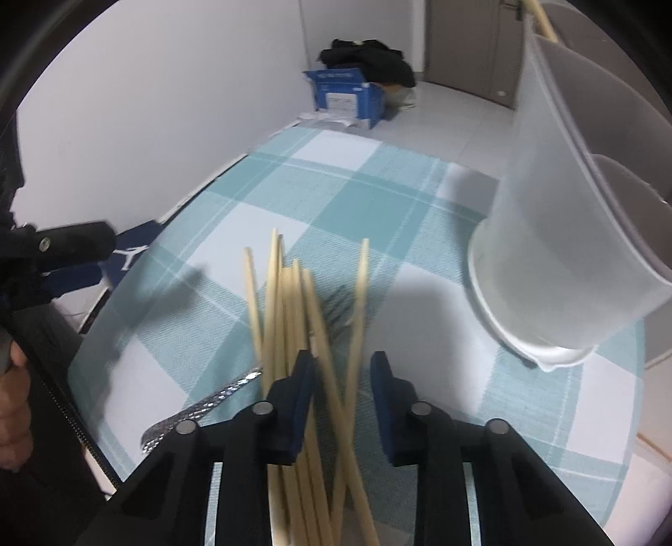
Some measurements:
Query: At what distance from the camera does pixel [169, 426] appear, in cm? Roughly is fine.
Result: Roughly 10 centimetres from the viewpoint.
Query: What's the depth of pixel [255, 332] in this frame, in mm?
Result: About 123 millimetres from the camera.
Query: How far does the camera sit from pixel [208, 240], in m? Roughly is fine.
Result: Close to 0.16 metres.
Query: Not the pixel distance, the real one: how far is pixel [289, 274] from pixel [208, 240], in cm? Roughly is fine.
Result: approx 7 centimetres
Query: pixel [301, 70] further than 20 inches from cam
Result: Yep.
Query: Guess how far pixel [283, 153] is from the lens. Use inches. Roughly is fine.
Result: Depth: 8 inches.
